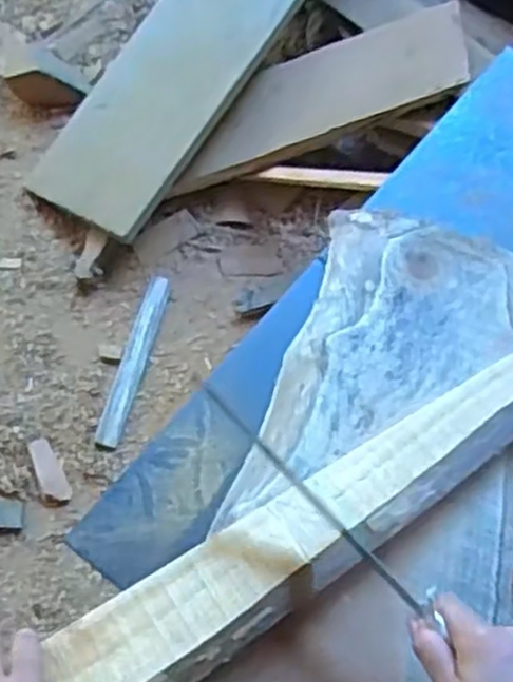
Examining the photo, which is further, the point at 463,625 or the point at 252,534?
the point at 252,534

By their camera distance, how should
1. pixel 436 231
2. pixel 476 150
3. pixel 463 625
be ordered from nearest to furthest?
pixel 463 625
pixel 436 231
pixel 476 150

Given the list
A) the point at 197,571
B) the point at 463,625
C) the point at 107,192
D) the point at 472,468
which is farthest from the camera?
the point at 107,192

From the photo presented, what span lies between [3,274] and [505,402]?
3.754 ft

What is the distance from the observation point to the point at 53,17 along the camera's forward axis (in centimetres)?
182.2

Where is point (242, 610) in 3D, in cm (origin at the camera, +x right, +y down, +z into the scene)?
(-0.9, 17.7, 51.4)

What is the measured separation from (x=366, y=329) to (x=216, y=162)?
39.44 inches

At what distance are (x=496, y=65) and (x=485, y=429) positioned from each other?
42.4 centimetres

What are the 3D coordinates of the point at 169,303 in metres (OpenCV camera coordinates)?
(-0.165, -0.068, 1.526)

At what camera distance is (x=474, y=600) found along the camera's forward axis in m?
0.565

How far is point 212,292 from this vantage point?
154.8 cm

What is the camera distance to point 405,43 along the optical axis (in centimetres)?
155.1

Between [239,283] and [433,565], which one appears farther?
[239,283]

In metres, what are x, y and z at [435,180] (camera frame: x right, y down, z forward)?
(0.160, -0.142, 0.764)

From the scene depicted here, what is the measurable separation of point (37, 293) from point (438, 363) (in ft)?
3.366

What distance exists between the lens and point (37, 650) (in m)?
0.499

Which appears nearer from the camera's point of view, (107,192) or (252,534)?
(252,534)

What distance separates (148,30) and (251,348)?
1.235m

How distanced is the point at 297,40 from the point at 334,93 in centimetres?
34.4

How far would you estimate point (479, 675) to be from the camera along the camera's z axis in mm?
457

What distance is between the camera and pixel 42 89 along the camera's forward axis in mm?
1670

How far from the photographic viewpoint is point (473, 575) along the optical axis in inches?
22.58

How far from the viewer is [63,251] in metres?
1.552
